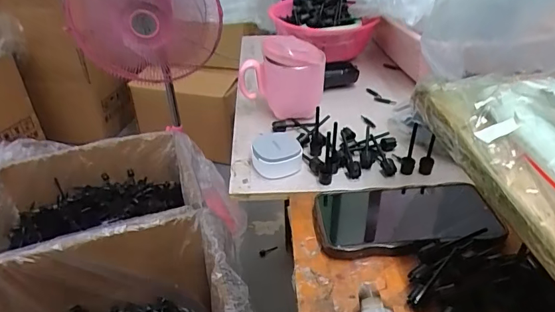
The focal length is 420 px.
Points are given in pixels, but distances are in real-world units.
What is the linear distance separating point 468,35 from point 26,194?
1.023 meters

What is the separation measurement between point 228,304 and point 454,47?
47.4cm

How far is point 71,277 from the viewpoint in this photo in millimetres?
784

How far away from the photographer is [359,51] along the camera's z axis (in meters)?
0.707

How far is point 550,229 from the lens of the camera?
20.6cm

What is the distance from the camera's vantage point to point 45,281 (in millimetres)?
775

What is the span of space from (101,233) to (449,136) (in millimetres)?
661

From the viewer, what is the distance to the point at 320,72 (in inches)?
21.10

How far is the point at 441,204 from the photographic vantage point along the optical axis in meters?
0.545

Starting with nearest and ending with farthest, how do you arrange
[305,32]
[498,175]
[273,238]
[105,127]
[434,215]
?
[498,175], [434,215], [305,32], [273,238], [105,127]

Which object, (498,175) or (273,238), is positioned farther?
(273,238)

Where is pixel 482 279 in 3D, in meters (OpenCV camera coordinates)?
(0.161, 0.097, 0.331)

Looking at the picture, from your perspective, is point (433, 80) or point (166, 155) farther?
point (166, 155)

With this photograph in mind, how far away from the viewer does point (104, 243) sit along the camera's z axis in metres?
0.771

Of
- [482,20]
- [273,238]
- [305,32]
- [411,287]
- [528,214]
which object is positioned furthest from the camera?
[273,238]

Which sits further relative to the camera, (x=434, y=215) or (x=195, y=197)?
(x=195, y=197)

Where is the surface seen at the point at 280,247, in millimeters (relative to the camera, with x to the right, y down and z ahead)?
(9, 289, 1321)

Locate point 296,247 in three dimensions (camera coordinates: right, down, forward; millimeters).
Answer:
(17, 83, 385)

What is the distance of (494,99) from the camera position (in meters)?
0.287

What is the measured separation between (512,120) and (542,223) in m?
0.082

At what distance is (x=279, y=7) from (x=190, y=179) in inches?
15.69

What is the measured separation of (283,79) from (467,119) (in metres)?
0.306

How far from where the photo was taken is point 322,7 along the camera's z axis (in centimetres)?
67.9
